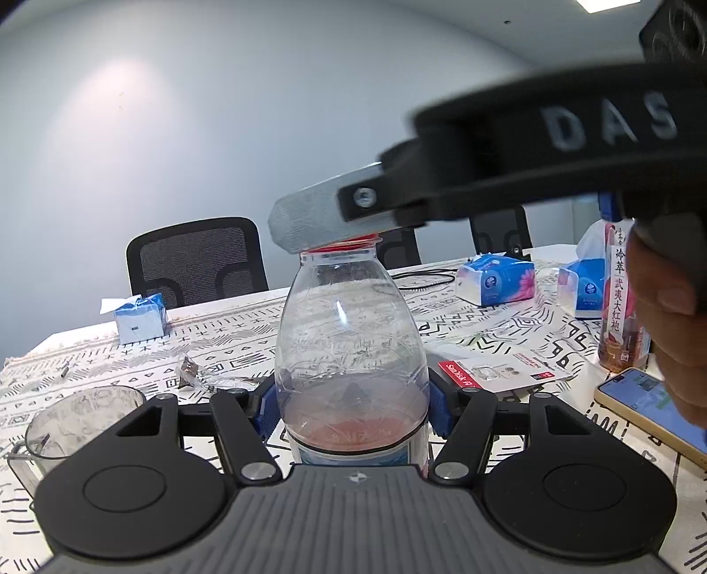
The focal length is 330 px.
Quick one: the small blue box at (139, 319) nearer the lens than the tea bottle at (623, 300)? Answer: Nope.
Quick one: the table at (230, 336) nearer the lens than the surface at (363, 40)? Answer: Yep.
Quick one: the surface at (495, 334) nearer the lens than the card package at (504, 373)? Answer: Nope.
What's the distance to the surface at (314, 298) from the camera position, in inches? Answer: Roughly 4.4 in.
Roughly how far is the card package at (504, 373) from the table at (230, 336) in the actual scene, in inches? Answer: Roughly 17.9 in.
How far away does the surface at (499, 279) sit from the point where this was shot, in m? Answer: Roughly 0.574 m.
